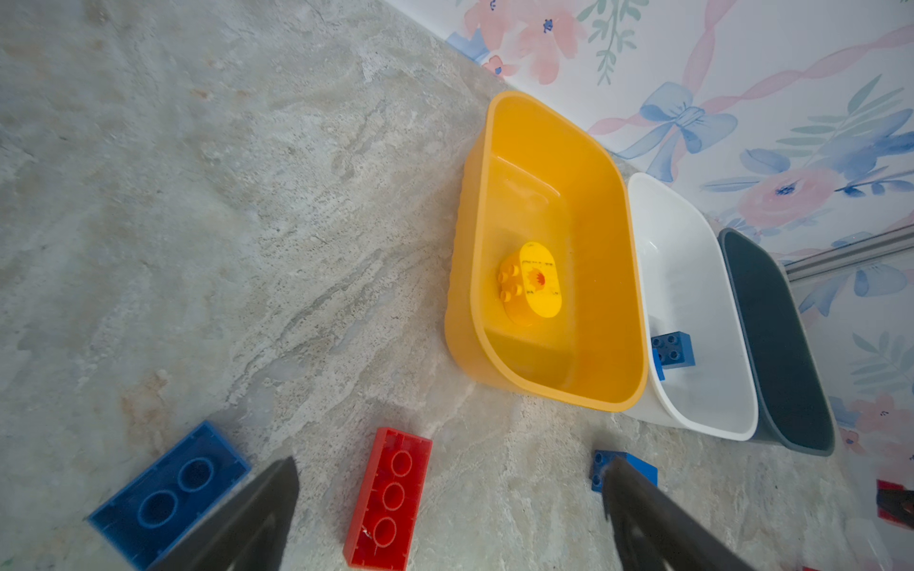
- Which way is the red lego near <379, 538> from the hand, and how far along each of the hand's axes?
A: 3.7 cm to the left, 10.3 cm down and 3.9 cm forward
B: 3.7 cm to the right, 10.3 cm up and 3.9 cm forward
C: 3.7 cm to the left, 10.3 cm up and 3.9 cm forward
D: 3.7 cm to the right, 10.3 cm down and 3.9 cm forward
- A
- Say the depth of the blue block near <144, 520>.
A: 23.5 cm
B: 40.9 cm
C: 13.5 cm
D: 7.8 cm
- C
- please estimate depth for the blue lego near <671, 343>
A: 62.6 cm
B: 10.5 cm
C: 19.0 cm
D: 34.5 cm
- D
- Up or down, and how much, to bring the fingers in line with the blue block near <144, 520> in the wrist camera picture?
A: 5.4 cm down
B: 5.4 cm up
- A
- You're trying to reach the blue block near <144, 520>. Move left or right?
A: left
B: right
- A
- How far apart sideways are the gripper tips and the blue lego near <671, 343>, and in what direction?
A: 24.3 cm to the right
B: 24.3 cm to the left
- A
